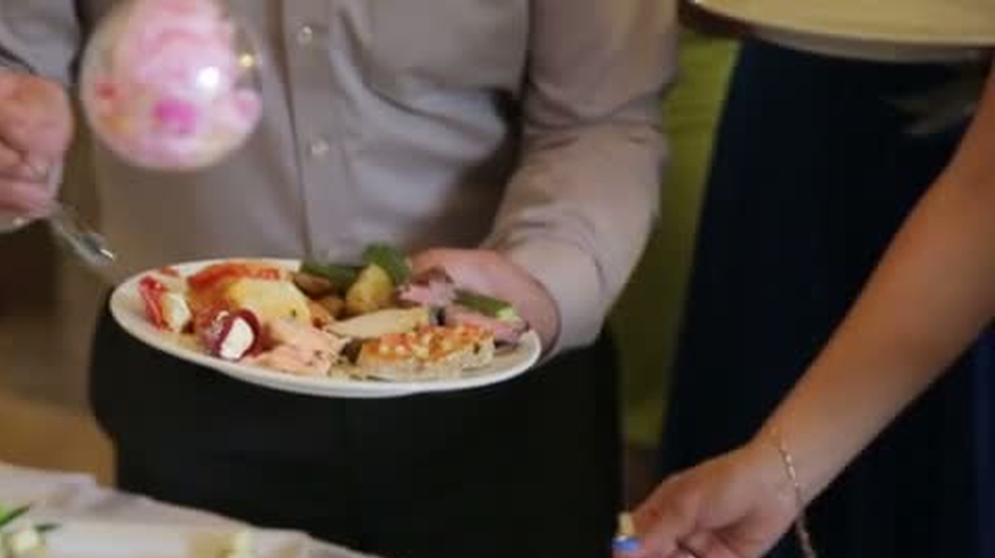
Prompt: For my depth test, please say which of the black trousers and the white plate near (304, 384) is the farther object. Return JSON.
Response: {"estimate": "black trousers"}

Prompt: For my depth test, please say which of the point at (277, 67) and the plate of food near (327, 325) is the farther object. Return JSON.
Response: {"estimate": "point at (277, 67)"}

Prompt: For my depth test, please say which of the point at (835, 269) and the point at (32, 536) is the farther object. Return JSON.
Response: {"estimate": "point at (835, 269)"}

Prompt: From the camera's point of view, is the point at (321, 286) more than 3 feet away? Return JSON.
Response: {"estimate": true}

